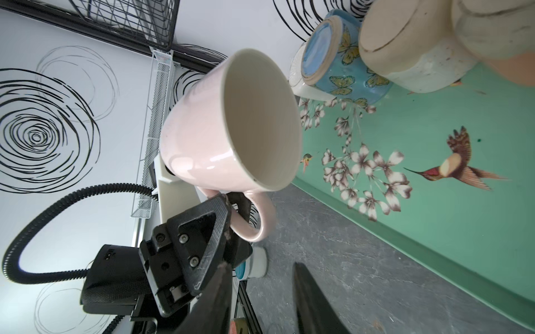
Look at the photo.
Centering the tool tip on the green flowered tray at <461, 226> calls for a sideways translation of 19.7 centimetres to the right.
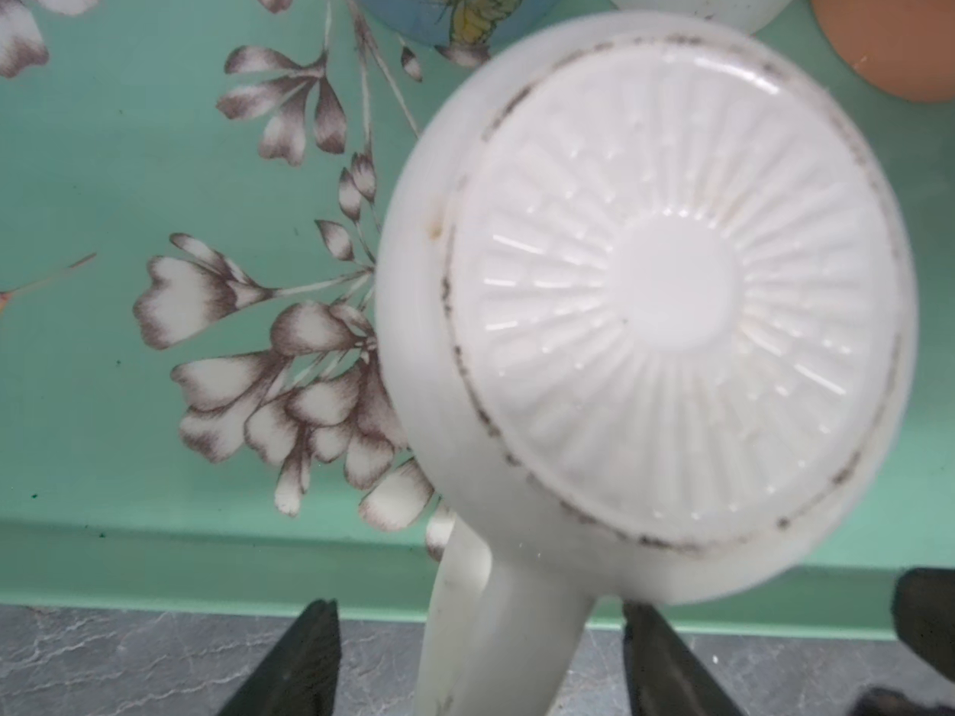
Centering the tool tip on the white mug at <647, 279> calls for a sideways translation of 2.5 centimetres to the right.
